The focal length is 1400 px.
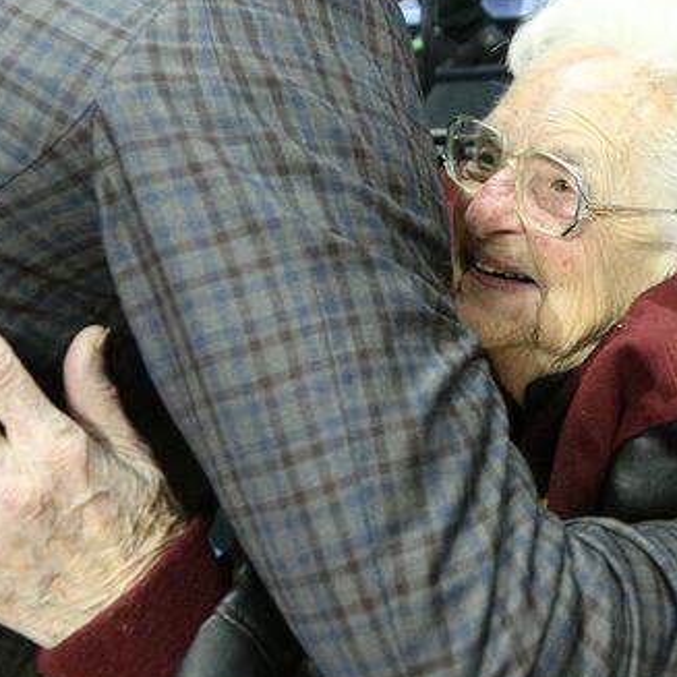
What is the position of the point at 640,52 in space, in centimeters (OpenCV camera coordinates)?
(33, -31, 152)

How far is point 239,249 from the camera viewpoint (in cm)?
82

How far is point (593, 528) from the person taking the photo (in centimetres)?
94

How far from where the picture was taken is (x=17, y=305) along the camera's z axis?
37.4 inches

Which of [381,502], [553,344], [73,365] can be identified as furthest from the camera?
[553,344]

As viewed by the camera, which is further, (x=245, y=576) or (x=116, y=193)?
(x=245, y=576)

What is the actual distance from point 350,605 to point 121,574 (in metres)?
0.24

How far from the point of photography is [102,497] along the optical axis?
970 mm

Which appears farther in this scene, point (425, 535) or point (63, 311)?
point (63, 311)

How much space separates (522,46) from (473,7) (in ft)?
12.1

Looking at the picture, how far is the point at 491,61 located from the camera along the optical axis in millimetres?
5106

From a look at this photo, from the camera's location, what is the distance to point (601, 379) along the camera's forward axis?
1275 mm

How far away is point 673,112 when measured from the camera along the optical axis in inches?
58.8

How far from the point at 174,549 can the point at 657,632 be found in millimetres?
350

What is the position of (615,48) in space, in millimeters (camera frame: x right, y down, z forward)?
(308, -322, 1542)

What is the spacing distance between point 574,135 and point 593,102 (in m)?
0.04

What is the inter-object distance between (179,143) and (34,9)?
15 cm

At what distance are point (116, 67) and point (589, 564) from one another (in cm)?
42

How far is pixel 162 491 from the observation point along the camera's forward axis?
3.36ft

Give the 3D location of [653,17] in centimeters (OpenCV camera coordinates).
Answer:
(35, -35, 153)

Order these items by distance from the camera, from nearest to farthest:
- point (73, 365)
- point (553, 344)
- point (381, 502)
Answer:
point (381, 502) < point (73, 365) < point (553, 344)

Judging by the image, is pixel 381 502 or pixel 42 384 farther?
pixel 42 384

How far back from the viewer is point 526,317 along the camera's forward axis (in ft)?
5.07
